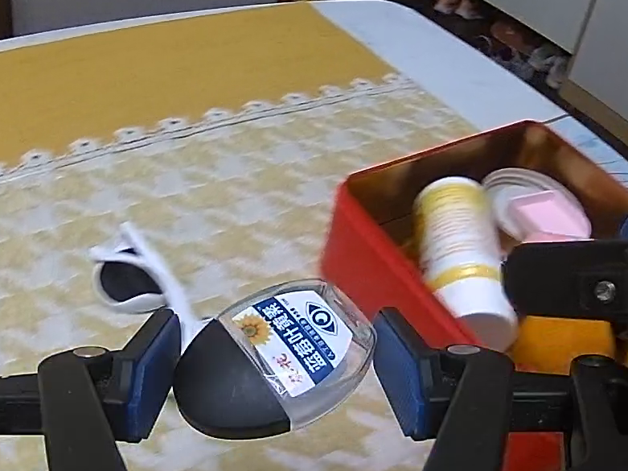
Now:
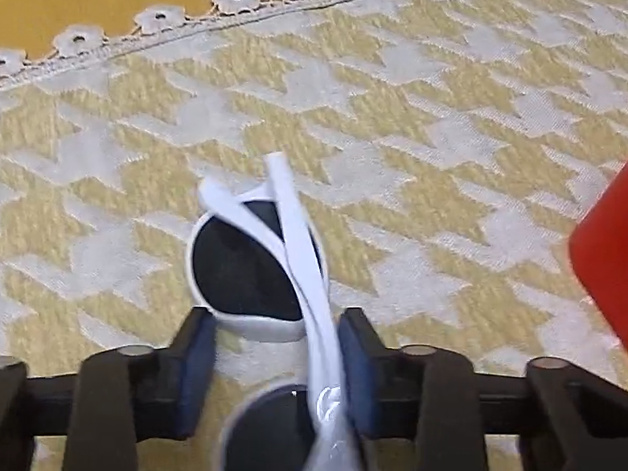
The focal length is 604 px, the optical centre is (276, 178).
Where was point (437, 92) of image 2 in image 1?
[247, 183]
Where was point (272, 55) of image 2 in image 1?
[149, 166]
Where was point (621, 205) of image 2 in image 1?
[331, 230]
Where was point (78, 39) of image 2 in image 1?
[36, 157]
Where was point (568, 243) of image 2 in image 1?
[319, 262]
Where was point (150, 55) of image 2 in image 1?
[78, 166]
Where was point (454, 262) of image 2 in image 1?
[242, 271]
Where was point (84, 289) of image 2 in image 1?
[38, 284]
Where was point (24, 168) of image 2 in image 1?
[5, 226]
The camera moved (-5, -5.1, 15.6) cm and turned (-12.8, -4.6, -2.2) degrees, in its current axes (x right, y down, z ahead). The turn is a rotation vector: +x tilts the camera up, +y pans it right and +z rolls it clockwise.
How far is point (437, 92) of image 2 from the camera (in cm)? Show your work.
Same point in image 1: (247, 183)
Lens distortion: small
With the camera's turn undone = (247, 183) rotated by (12.8, 4.6, 2.2) degrees = (298, 46)
Shift in x = 298 - 437 = -139 px
Pixels from centre = 298 - 276 = 22 px
Depth = (focal length * move right - pixels from centre * move ahead) / shift = (604 * (-5) - 22 * 15.6) / (-139) = (-3020 - 343.2) / (-139) = -3363.2 / (-139) = 24.2 cm
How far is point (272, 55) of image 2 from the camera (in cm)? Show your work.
Same point in image 1: (149, 166)
Lens distortion: small
With the camera's turn undone = (149, 166) rotated by (12.8, 4.6, 2.2) degrees = (199, 25)
Shift in x = 199 - 272 = -73 px
Pixels from centre = 199 - 276 = -77 px
Depth = (focal length * move right - pixels from centre * move ahead) / shift = (604 * (-5) - (-77) * 15.6) / (-73) = (-3020 - (-1201.2)) / (-73) = -1818.8 / (-73) = 24.9 cm
